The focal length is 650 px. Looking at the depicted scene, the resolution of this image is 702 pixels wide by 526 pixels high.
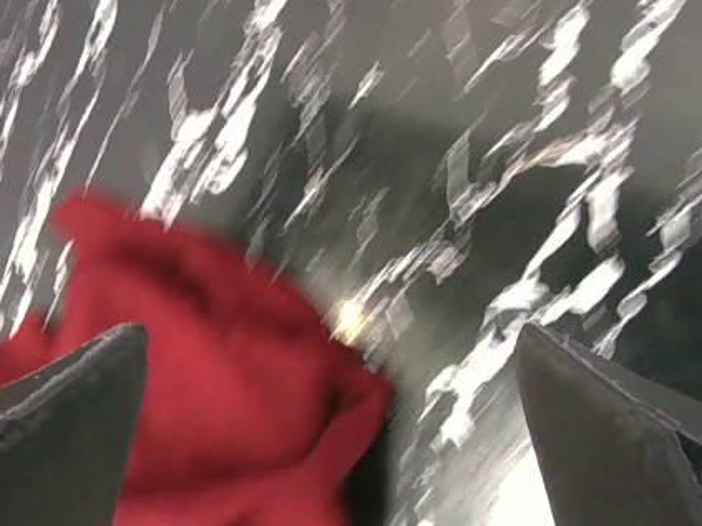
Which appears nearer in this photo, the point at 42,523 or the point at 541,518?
the point at 42,523

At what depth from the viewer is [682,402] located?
98mm

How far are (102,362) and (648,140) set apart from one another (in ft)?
0.88

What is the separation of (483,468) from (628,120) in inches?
7.09

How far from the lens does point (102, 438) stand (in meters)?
0.12

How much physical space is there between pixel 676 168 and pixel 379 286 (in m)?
0.15

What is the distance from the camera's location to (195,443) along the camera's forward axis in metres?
0.33

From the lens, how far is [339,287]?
1.167 feet

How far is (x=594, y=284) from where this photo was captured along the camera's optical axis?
306 mm

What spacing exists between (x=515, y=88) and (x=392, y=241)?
0.10 m

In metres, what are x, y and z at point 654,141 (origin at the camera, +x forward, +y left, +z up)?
(0.300, -0.140, 0.056)

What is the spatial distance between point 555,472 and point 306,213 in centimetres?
25.8

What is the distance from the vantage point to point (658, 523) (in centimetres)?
8.7

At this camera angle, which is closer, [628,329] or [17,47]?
[628,329]

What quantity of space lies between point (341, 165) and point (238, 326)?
0.344ft

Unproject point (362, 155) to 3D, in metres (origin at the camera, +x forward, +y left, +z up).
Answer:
(0.356, -0.006, 0.059)

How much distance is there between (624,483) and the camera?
9.6 centimetres

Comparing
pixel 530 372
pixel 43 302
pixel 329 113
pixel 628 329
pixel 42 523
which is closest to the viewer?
pixel 42 523

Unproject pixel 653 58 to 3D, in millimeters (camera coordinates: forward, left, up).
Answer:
(302, -141, 95)

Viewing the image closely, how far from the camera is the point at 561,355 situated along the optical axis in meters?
0.12

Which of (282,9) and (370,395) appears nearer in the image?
(370,395)

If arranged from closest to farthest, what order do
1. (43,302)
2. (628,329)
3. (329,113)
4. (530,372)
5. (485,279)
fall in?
1. (530,372)
2. (628,329)
3. (485,279)
4. (329,113)
5. (43,302)

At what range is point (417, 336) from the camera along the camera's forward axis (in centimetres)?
33.7
